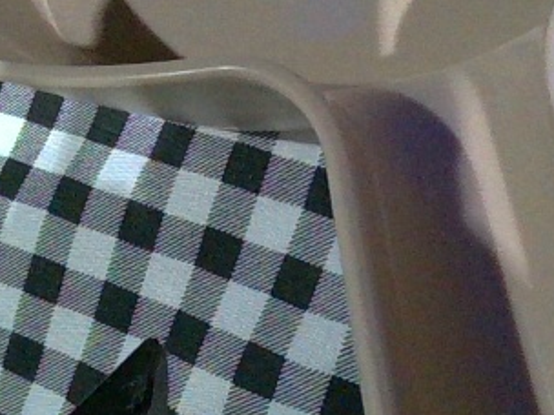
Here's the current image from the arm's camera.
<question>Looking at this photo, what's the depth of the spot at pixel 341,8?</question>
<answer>The depth is 166 millimetres.</answer>
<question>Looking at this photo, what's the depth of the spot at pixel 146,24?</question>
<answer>The depth is 180 millimetres.</answer>
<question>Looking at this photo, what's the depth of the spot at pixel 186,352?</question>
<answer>The depth is 160 millimetres.</answer>
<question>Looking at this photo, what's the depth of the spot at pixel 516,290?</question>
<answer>The depth is 88 millimetres.</answer>
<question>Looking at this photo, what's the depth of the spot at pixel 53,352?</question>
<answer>The depth is 171 millimetres.</answer>
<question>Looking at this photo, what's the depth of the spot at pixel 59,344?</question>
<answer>The depth is 171 millimetres.</answer>
